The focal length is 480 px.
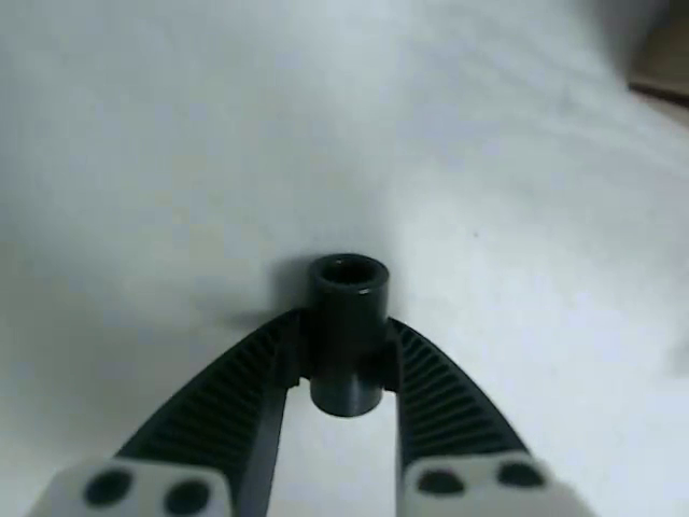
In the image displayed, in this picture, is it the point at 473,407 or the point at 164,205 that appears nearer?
the point at 473,407

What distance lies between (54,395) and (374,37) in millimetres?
147

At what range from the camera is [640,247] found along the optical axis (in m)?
0.138

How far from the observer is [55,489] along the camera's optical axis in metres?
0.073

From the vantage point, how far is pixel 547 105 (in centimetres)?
11.9

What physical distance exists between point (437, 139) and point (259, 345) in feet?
0.220

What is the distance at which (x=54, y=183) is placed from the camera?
12.5 cm

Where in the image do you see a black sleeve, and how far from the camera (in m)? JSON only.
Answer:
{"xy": [349, 306], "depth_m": 0.123}

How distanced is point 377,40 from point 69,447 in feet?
0.544

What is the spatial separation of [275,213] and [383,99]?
0.041 m

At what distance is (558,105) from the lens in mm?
119

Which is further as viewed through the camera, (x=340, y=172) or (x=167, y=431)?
(x=340, y=172)

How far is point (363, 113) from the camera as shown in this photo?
119mm

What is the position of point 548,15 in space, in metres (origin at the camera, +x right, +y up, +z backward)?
(0.044, 0.055, -0.110)

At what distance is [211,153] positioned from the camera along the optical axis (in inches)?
4.82

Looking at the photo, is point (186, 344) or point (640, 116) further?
point (186, 344)

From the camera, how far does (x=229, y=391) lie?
0.102 meters

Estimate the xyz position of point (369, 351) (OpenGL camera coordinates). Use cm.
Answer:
(0.4, -2.5, -12.9)
